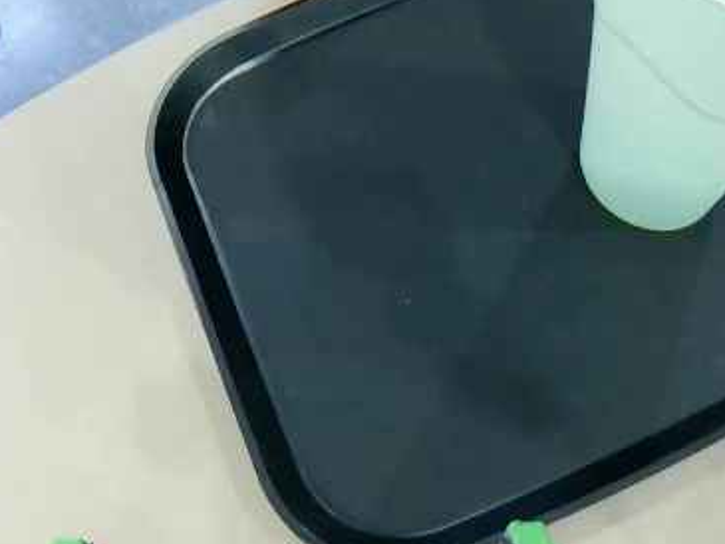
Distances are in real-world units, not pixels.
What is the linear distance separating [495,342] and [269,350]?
9.4 cm

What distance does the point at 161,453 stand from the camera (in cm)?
29.5

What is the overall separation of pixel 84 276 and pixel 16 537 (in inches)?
5.08

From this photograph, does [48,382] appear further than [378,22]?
No

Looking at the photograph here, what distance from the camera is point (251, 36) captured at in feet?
1.128

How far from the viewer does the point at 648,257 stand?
292 mm

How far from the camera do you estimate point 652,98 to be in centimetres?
20.7

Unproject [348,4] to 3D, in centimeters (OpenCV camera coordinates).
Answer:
(-0.5, -13.6, 34.8)

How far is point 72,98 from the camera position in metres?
0.364

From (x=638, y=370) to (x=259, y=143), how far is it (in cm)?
19.6

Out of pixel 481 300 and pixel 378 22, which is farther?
pixel 378 22

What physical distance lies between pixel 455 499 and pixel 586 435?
5.8 centimetres

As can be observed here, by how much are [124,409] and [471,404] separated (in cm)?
15.2

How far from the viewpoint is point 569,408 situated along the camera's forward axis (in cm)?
27.6

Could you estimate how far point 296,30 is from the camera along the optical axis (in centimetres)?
34.9

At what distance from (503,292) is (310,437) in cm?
9.9

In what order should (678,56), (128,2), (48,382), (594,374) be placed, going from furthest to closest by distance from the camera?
(128,2)
(48,382)
(594,374)
(678,56)

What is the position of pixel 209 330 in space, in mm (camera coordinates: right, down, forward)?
(-63, 24, 292)

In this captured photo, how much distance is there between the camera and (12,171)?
1.164 ft

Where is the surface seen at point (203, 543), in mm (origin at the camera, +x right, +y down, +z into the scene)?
(-66, 113, 281)

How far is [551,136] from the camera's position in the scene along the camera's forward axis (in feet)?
1.034

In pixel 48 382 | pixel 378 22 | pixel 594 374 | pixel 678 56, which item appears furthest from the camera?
pixel 378 22

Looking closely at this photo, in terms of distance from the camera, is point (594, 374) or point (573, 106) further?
point (573, 106)
